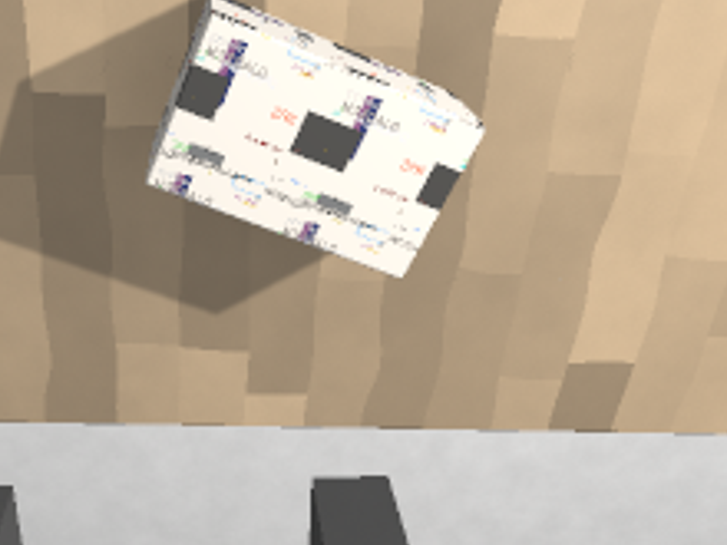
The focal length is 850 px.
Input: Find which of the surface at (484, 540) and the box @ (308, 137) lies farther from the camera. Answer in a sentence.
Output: In this photo, of the surface at (484, 540) and the box @ (308, 137), the more distant one is the surface at (484, 540).
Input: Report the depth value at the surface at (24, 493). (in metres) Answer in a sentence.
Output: Seen from the camera, the surface at (24, 493) lies at a depth of 1.49 m.
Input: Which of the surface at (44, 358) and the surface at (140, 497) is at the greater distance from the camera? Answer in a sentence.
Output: When the surface at (44, 358) and the surface at (140, 497) are compared by camera distance, the farther is the surface at (140, 497).
